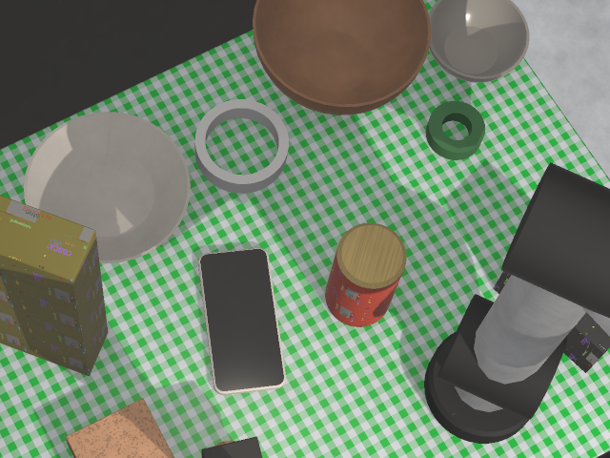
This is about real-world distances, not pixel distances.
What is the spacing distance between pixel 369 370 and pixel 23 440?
343mm

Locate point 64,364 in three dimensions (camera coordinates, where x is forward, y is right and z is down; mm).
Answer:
(1456, -233, 132)

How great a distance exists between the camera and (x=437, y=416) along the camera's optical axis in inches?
57.61

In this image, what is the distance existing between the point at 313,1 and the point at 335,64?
72 millimetres

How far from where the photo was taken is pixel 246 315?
1.491 metres

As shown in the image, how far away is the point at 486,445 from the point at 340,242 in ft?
0.830

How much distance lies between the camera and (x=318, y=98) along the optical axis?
1588mm

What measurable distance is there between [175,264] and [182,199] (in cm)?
6.6

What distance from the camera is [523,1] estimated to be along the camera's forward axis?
8.673 ft

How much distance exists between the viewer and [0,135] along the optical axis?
2.206m

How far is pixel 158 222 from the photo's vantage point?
1.516 meters

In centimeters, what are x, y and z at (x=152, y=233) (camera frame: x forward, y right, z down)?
(150.9, -15.4, 0.4)

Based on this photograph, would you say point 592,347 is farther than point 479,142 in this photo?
No

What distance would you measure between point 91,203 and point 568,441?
1.750 feet

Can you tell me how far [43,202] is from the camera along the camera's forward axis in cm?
151.1

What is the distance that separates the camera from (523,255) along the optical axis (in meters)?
1.063

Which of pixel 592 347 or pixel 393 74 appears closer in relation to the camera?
pixel 592 347

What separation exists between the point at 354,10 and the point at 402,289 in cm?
31.6

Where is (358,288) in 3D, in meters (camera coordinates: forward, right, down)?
(1.402, 0.050, 0.056)

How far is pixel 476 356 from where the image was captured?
4.436 feet

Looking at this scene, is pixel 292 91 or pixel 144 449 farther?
pixel 292 91
